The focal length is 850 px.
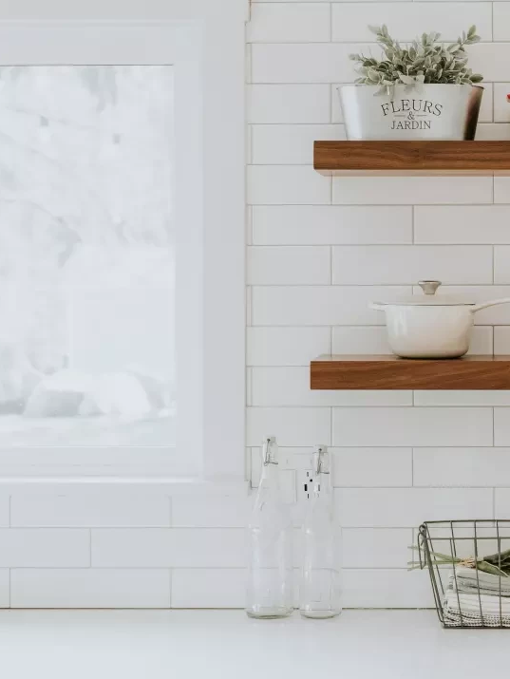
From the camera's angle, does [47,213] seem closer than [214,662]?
No

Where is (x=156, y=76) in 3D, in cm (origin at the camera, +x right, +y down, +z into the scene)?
(-21, -57, 185)

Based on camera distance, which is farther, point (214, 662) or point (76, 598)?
point (76, 598)

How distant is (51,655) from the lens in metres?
1.54

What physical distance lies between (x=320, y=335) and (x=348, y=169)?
0.37m

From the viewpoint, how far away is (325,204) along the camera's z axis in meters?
1.77

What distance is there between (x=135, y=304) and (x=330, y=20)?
73 cm

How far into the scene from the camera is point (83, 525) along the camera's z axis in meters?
1.81

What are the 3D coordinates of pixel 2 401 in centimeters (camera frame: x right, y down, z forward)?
(-56, 14, 190)

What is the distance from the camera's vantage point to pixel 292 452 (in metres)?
1.79

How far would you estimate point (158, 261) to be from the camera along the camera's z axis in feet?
6.14

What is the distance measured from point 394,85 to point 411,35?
25cm

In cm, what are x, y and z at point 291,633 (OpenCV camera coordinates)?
(7, 55, 162)

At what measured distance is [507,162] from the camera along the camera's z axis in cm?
155

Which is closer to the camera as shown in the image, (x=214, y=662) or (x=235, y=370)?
(x=214, y=662)

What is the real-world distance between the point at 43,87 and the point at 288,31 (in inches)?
21.5

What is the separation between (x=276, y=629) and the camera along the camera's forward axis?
1651 millimetres

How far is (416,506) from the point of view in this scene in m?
1.78

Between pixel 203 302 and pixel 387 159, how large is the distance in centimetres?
49

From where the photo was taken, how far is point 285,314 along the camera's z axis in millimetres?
1788

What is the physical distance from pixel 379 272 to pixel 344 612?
0.71m
